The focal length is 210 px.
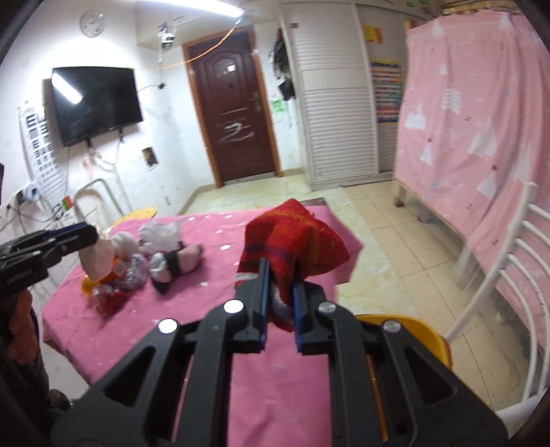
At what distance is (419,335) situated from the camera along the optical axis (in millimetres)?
247

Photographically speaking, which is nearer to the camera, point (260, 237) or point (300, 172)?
point (260, 237)

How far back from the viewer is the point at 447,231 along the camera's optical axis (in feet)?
3.593

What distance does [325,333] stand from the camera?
0.070 meters

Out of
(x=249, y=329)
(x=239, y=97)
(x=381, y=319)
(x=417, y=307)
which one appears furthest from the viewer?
(x=239, y=97)

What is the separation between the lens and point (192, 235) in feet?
1.248

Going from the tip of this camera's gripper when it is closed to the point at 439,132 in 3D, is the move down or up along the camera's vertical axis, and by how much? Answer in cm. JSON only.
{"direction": "up", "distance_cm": 56.1}

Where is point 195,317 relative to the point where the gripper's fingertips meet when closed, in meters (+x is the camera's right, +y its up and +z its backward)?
(-0.100, -0.082, -0.088)

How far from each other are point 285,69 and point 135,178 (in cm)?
169.3

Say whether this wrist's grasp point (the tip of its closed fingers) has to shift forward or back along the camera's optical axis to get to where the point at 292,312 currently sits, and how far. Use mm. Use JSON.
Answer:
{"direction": "back", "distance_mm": 37}

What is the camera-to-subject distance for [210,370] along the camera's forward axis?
0.156 ft

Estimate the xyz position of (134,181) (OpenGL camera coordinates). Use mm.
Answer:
(-1213, 296, -1464)

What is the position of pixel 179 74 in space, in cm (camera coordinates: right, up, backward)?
(-124.0, 177.5, -198.9)

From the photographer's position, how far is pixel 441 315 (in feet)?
2.478

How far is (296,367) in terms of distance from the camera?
0.155 meters

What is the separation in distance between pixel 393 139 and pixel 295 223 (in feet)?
7.755

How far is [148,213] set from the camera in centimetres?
106.6

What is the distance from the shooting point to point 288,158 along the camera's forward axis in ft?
8.715

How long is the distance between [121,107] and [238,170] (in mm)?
1752

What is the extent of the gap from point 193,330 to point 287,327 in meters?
0.049

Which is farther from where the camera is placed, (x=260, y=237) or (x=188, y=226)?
(x=188, y=226)

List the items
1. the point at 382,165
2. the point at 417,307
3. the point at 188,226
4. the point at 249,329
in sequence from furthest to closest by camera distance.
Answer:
the point at 382,165, the point at 417,307, the point at 188,226, the point at 249,329

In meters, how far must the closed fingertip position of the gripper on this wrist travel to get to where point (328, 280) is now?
0.135

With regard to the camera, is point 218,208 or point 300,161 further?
point 300,161

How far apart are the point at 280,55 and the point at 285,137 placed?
108.5 centimetres

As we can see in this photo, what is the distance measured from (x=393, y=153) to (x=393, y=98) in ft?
2.036

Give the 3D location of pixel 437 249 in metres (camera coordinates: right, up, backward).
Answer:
(1.082, -0.221, -1.133)
